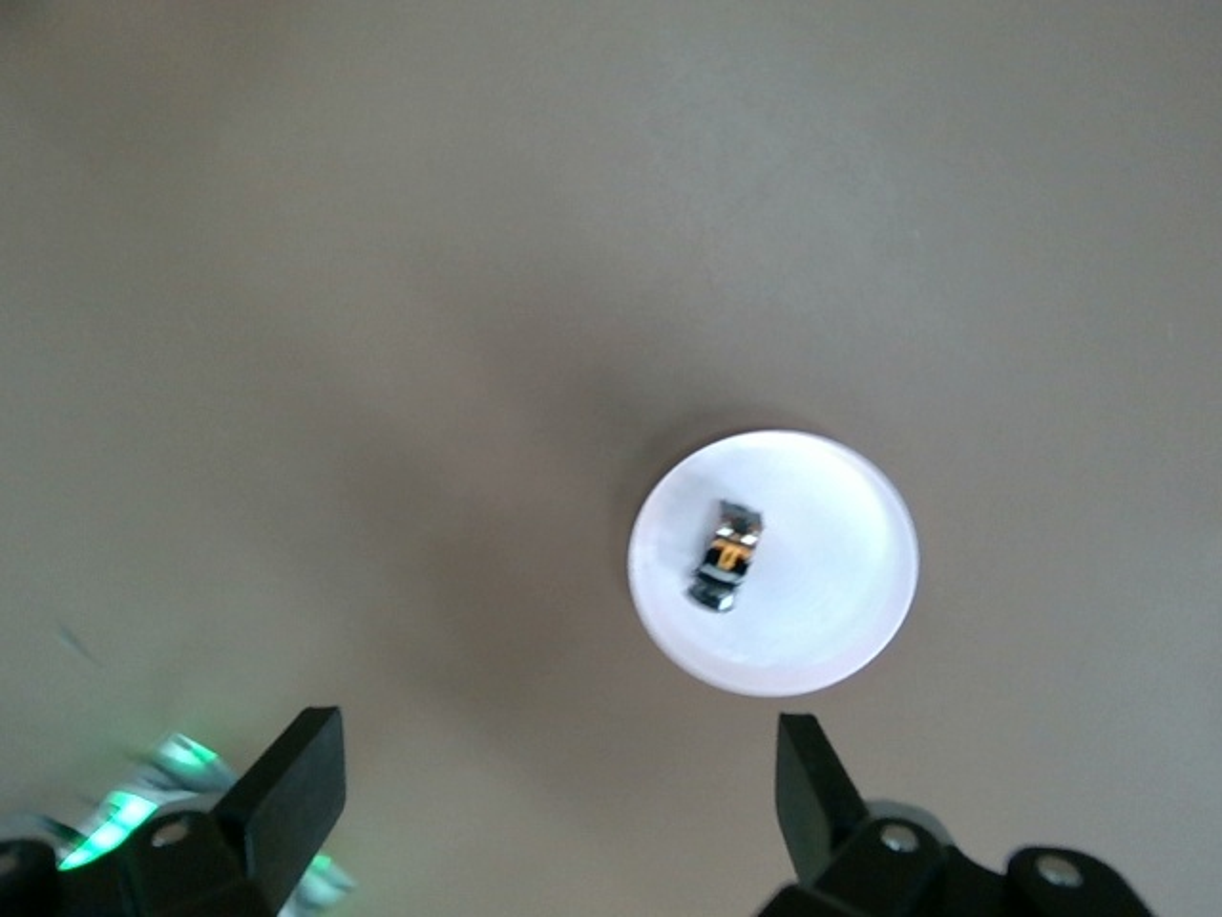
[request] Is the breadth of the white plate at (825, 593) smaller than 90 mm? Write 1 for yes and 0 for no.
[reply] 0
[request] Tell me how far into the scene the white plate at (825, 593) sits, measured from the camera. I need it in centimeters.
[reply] 49.9
